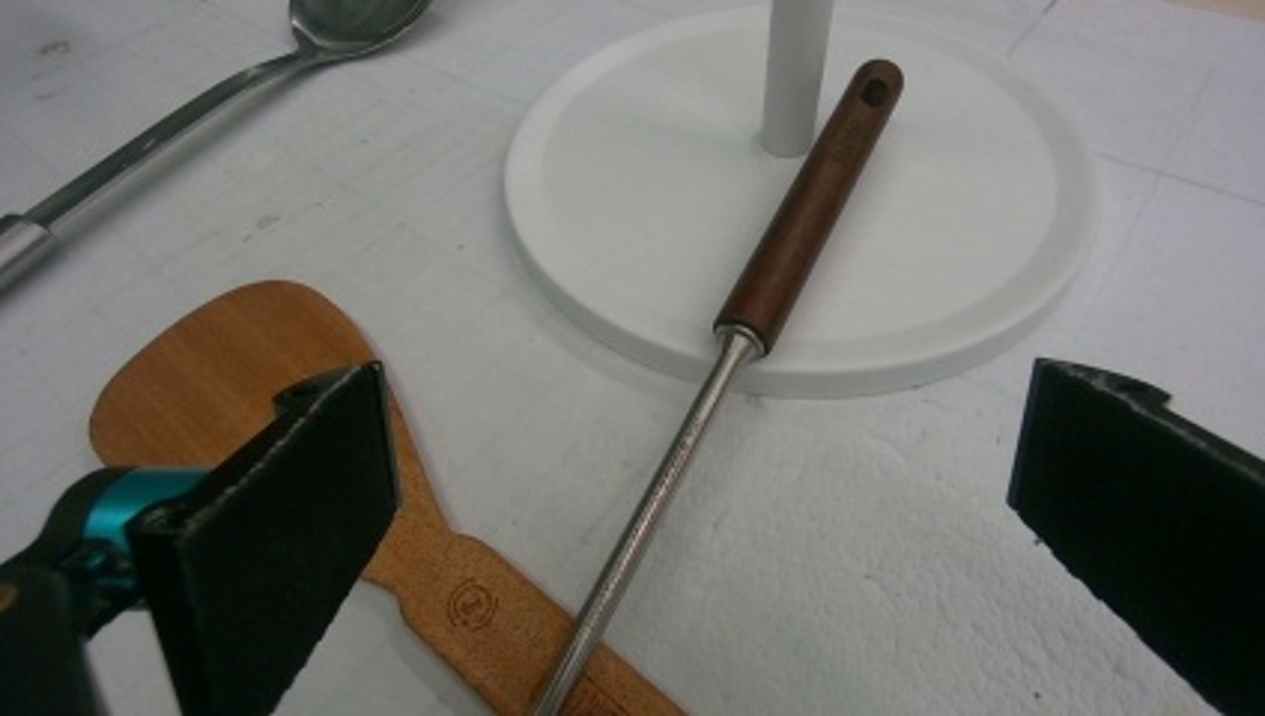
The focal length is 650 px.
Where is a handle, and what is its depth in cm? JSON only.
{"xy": [762, 296], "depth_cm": 17.1}
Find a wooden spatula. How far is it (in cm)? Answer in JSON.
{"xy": [183, 410], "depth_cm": 19.0}
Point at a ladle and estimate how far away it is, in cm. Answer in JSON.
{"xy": [344, 31], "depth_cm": 31.7}
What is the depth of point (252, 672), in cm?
6.3
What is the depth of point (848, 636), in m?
0.146
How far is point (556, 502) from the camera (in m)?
0.171
